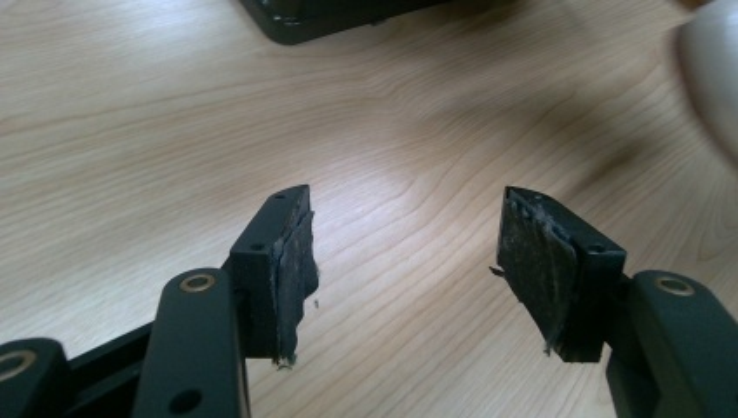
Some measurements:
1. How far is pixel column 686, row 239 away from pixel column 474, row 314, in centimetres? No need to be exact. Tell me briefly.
About 17 cm.
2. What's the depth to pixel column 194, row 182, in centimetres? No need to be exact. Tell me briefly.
Depth: 15 cm.
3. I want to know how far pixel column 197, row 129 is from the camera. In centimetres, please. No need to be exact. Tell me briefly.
Approximately 16 cm.
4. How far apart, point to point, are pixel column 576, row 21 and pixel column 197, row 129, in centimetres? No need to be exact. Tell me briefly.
Looks like 30 cm.
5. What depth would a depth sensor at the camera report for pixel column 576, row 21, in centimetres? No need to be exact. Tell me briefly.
Roughly 30 cm from the viewpoint.
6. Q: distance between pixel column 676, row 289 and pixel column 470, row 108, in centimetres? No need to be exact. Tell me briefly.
approx 17 cm
